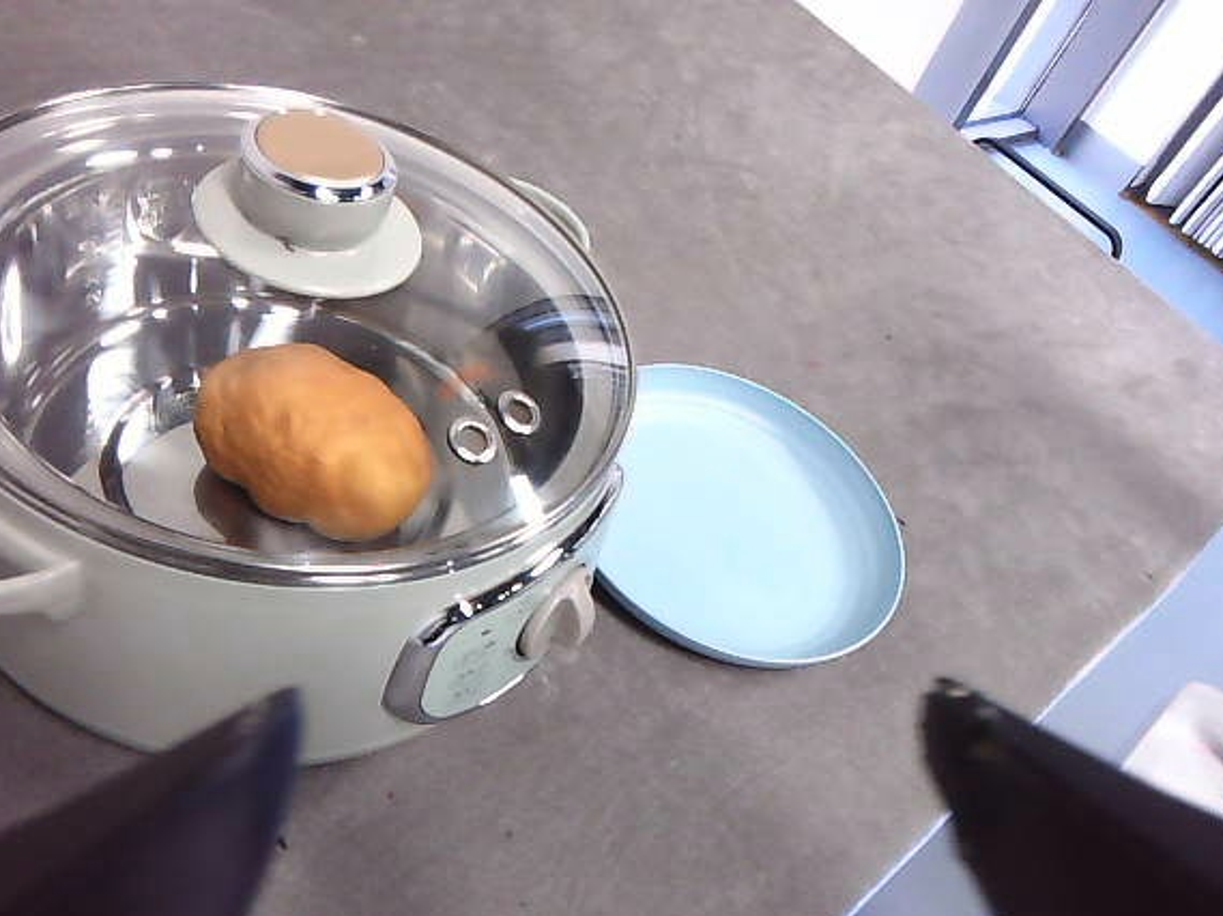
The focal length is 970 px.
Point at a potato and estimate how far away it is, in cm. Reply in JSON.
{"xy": [304, 428], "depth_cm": 34.3}
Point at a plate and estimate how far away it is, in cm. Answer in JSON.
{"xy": [753, 547], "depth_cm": 52.7}
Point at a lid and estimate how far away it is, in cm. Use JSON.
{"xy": [78, 299], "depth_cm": 36.4}
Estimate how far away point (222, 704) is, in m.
0.308
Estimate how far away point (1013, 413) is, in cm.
70.5
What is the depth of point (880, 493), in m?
0.563
